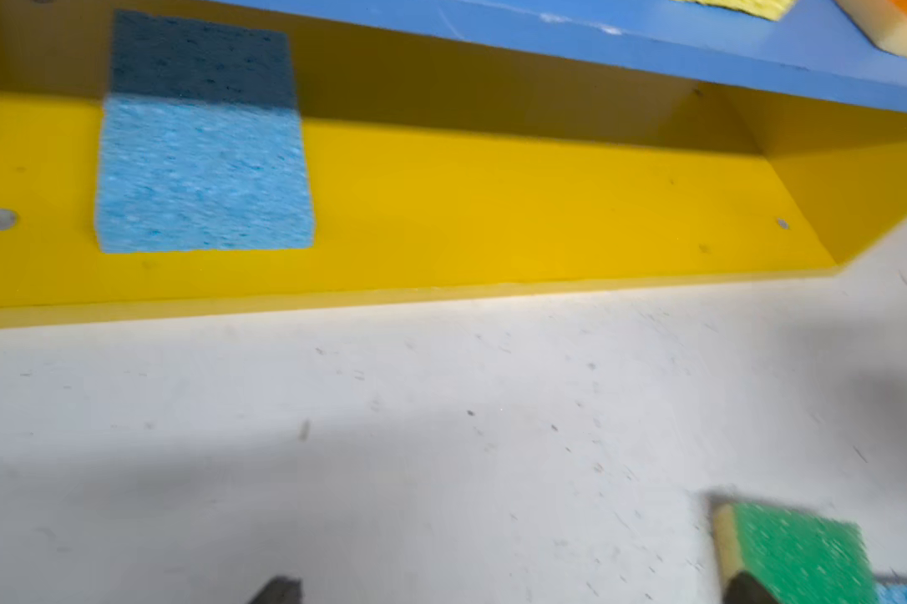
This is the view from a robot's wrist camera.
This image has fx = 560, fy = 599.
Spin the picture half a turn in its own plane. Which side of the bright green foam sponge near (803, 555) is the light blue foam sponge near (202, 145) on then, left or right? right
Cropping slivers off the image's upper edge, which object is lost sooner, the light blue foam sponge near (202, 145) or the bright green foam sponge near (803, 555)? the light blue foam sponge
In a top-bottom mirrored copy of this photo, which side shows the light blue foam sponge near (202, 145), right or left? left
